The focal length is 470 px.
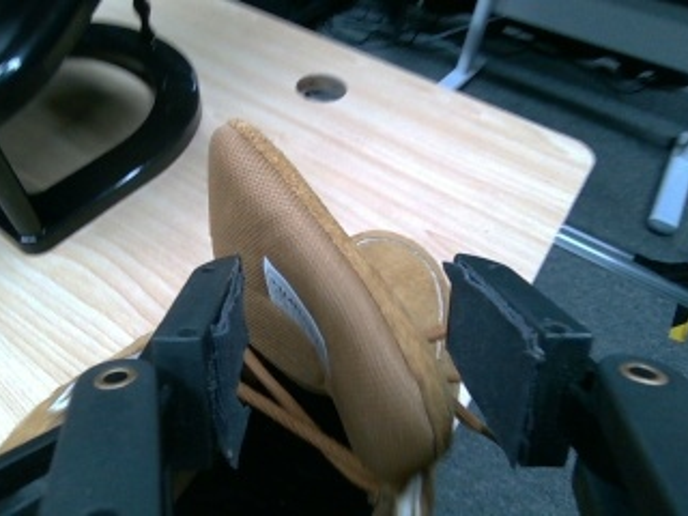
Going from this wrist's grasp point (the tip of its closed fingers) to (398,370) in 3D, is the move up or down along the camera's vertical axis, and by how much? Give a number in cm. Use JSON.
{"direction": "down", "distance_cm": 1.9}

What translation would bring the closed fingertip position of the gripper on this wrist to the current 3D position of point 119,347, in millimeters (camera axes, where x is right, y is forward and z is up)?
(-131, 150, -46)

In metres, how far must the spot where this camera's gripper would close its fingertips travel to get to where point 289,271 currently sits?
0.03

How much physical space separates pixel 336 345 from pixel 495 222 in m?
0.28

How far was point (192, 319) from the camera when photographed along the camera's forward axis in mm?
74

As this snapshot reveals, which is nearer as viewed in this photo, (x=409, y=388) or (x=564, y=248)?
(x=409, y=388)

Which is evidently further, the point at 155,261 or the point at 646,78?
the point at 646,78

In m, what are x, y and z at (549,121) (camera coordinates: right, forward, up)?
(0.684, 1.619, 0.458)

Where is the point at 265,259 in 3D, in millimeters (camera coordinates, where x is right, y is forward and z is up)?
(-26, 153, 0)

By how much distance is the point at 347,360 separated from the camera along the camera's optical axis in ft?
0.39

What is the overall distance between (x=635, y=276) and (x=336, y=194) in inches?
44.89

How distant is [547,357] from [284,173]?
93 millimetres

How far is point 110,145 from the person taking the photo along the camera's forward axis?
37.0 centimetres

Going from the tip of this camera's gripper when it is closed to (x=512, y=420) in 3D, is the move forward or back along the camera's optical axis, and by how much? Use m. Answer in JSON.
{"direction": "back", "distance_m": 0.032}

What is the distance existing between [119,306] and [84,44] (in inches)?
12.28

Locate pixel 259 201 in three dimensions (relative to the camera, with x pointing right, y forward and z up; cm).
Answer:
(-2.6, 14.0, 1.7)

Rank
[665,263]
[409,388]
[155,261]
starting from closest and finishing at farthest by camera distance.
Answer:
1. [409,388]
2. [155,261]
3. [665,263]

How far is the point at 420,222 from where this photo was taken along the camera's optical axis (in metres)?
0.36

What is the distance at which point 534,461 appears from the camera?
7.9 cm

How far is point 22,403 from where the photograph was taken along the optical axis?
0.773 ft

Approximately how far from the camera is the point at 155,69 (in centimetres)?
42.4

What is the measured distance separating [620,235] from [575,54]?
941mm

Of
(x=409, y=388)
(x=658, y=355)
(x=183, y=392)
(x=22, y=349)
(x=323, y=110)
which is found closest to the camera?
(x=183, y=392)

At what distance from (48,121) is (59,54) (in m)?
0.18

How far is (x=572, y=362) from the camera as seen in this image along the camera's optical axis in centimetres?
7.3

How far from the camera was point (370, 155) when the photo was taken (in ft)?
1.31

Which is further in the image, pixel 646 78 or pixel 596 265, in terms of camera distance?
pixel 646 78
